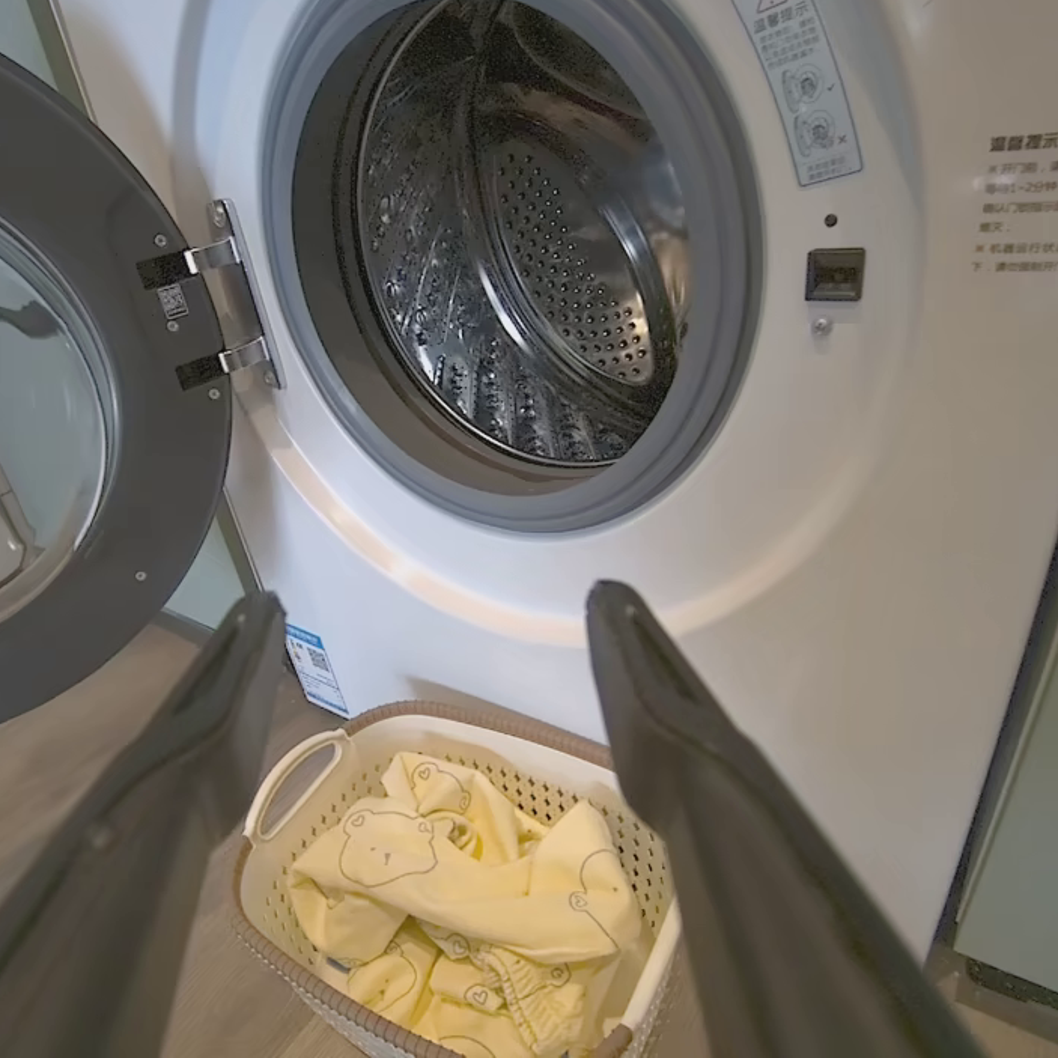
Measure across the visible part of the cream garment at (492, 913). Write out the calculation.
Actual span ≈ 22.9 cm
Opposite edges: (326, 834), (616, 972)
Span in the image = √((616 − 326)² + (972 − 834)²) = 321 px
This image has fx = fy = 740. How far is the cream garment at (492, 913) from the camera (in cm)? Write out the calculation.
Depth = focal length × actual span / span in the image = 740 × 22.9 / 321 = 52.8 cm
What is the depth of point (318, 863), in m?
0.569
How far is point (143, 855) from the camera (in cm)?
7.0
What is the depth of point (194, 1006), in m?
0.616
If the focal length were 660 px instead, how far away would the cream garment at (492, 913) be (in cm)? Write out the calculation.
Depth = focal length × actual span / span in the image = 660 × 22.9 / 321 = 47.1 cm
